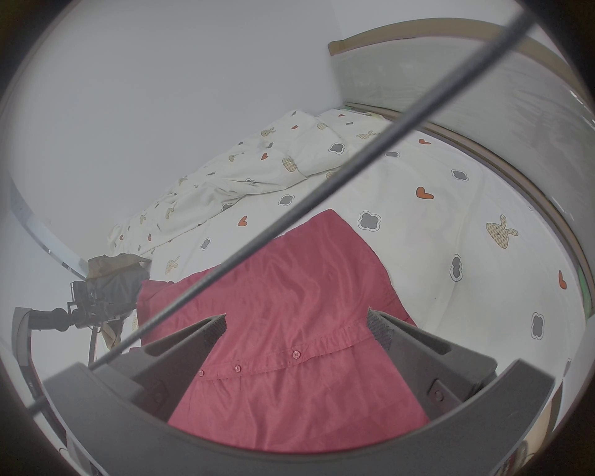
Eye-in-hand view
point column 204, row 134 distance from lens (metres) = 0.732
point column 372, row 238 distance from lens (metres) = 0.273
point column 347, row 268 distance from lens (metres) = 0.251
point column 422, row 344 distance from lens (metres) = 0.047
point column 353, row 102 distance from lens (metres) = 0.743
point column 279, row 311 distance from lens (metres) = 0.253
